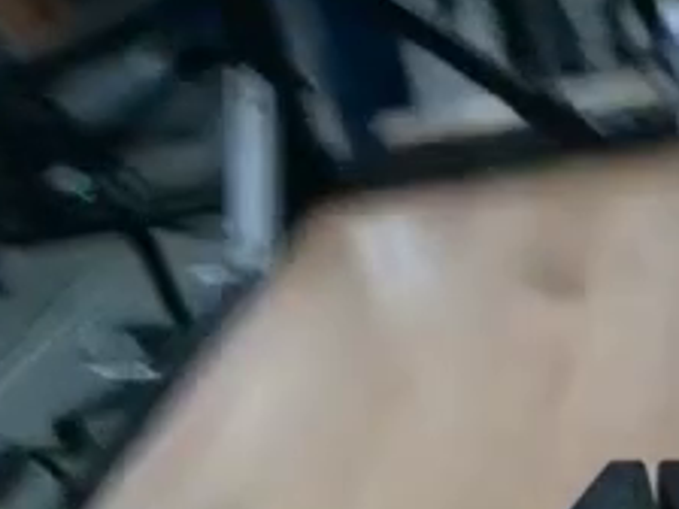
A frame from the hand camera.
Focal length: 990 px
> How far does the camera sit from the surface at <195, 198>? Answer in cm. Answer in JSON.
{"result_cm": 91.2}
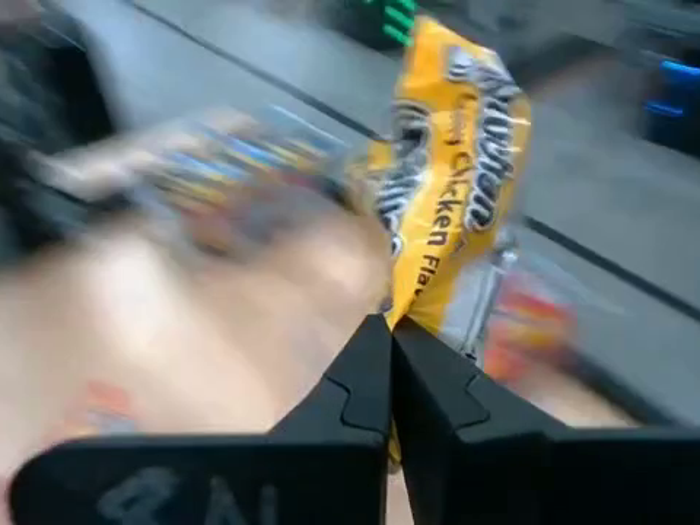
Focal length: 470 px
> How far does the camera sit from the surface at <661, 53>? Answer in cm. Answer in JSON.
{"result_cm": 207.7}
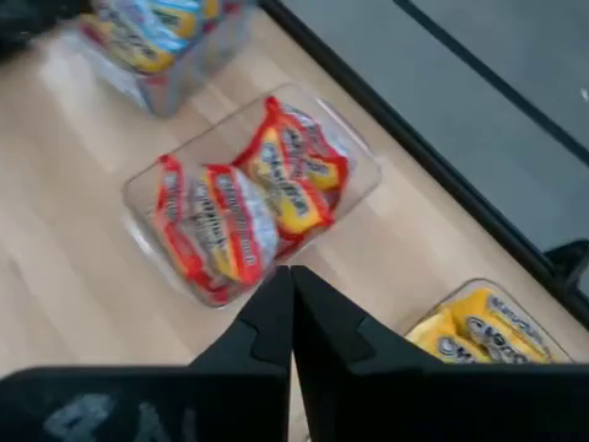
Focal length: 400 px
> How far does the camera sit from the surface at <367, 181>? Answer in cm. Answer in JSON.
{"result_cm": 50.9}
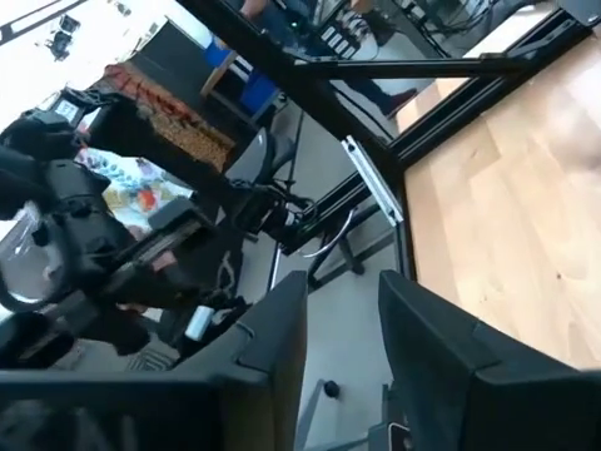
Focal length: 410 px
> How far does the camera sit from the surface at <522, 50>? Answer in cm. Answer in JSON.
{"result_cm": 51.9}
